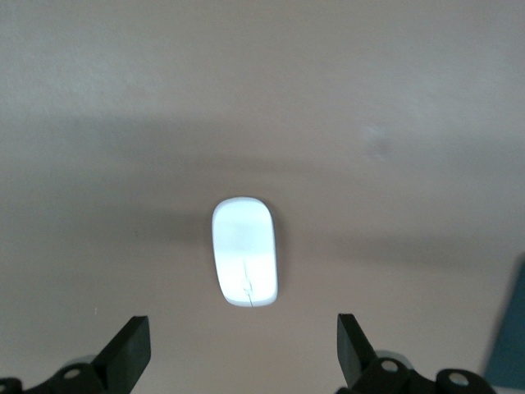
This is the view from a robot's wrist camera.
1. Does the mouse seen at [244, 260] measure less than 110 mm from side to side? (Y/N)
Y
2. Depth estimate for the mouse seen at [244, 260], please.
317 mm
